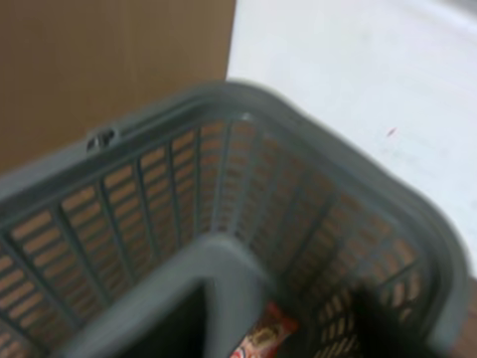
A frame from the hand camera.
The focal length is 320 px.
Input: Give the horizontal offset in the image from the fingertips to the large grey plastic basket near x=212, y=164.
1. 8.0 cm right
2. 8.0 cm left
Output: 2. 8.0 cm left
Input: If the end effector travels 14 cm straight along where it's pointed, does it stop short of the large grey plastic basket near x=212, y=164?
1. Yes
2. No
Output: 1. Yes
